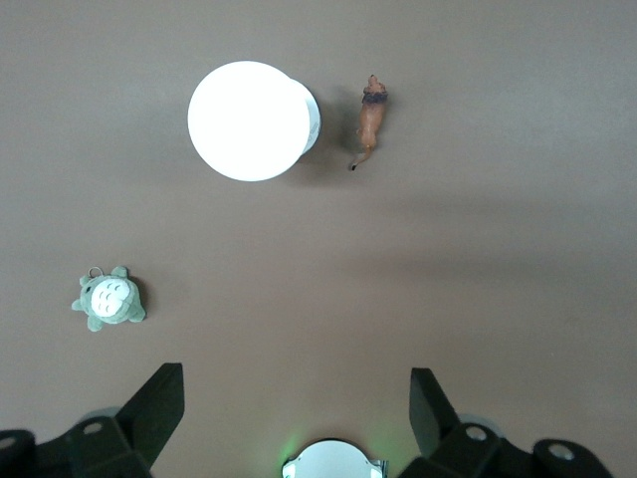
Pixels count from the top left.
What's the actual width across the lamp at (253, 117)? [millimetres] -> Something like 114 millimetres.
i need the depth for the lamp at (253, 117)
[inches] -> About 14.4 inches from the camera.
